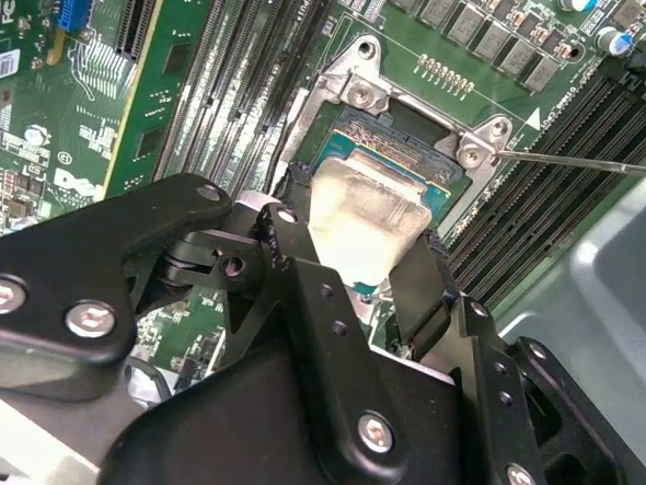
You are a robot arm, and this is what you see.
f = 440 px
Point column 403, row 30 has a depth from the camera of 13.9 cm.
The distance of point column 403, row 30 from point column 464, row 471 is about 12.6 cm.
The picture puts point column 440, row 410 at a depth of 8.2 cm.
